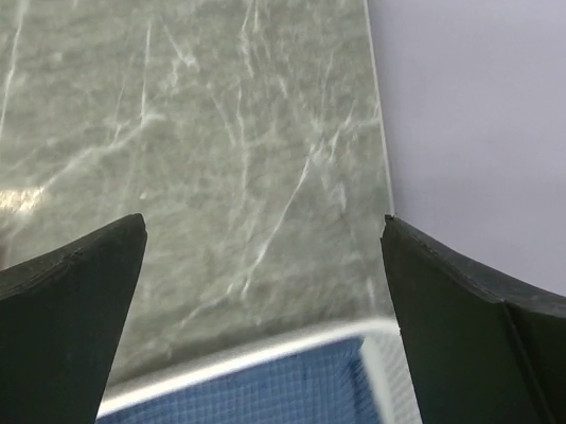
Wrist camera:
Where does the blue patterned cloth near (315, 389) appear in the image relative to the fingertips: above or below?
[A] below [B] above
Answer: A
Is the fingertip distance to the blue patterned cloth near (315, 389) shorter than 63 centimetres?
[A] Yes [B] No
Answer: A
